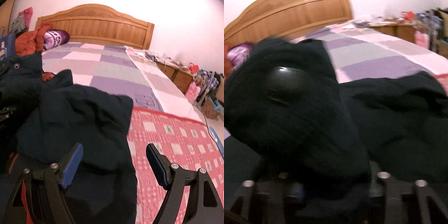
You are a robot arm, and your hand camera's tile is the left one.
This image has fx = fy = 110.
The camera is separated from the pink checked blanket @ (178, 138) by 0.310 metres.
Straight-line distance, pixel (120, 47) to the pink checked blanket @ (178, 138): 1.563 metres.
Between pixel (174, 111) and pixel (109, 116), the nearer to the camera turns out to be pixel (109, 116).
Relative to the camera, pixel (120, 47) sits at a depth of 1.429 metres.
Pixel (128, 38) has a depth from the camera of 1.424 metres.
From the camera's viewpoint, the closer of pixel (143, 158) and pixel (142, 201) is pixel (142, 201).
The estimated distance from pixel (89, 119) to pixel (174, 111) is 0.406 metres.
